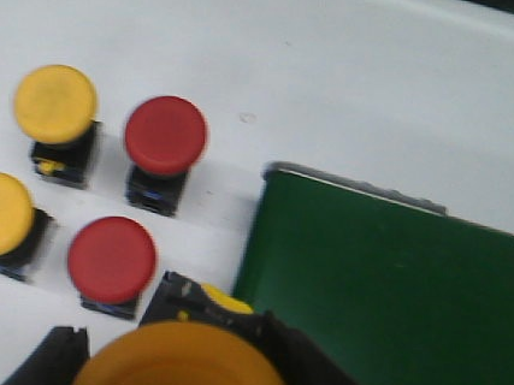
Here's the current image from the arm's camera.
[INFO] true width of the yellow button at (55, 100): 3.7 cm
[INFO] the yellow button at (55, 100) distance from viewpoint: 26.9 cm
